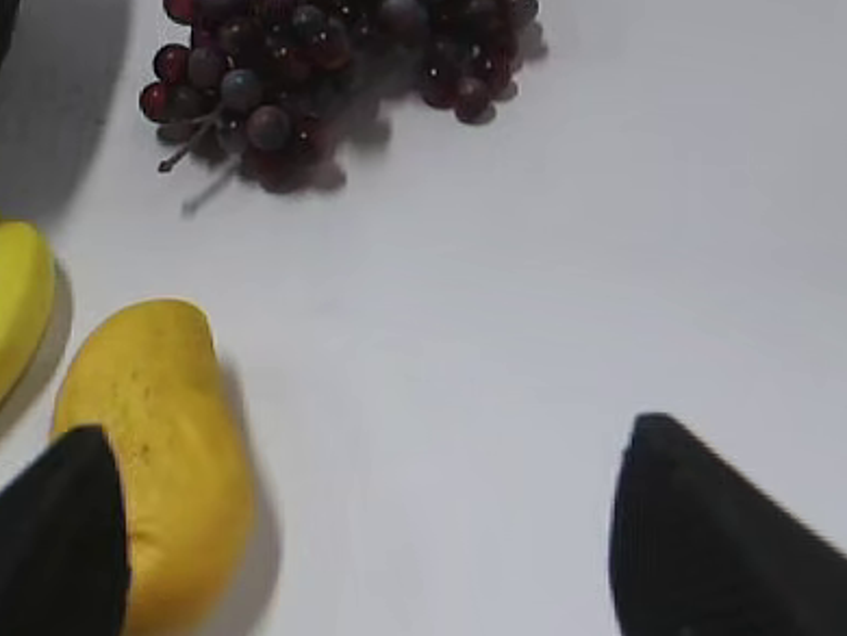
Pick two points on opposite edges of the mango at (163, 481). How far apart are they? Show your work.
Real size ≈ 9.8 cm
Opposite edges: (110, 317), (206, 614)
Size in the image = √((206 - 110)² + (614 - 317)²) = 312 px
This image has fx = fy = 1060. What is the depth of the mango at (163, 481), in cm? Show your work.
Depth = focal length · real size / size in the image = 1060 · 9.8 / 312 = 33.3 cm
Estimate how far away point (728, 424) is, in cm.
35.8
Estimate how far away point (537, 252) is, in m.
0.402
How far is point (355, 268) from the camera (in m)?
0.398
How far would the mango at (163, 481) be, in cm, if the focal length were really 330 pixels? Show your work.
Depth = focal length · real size / size in the image = 330 · 9.8 / 312 = 10.4 cm
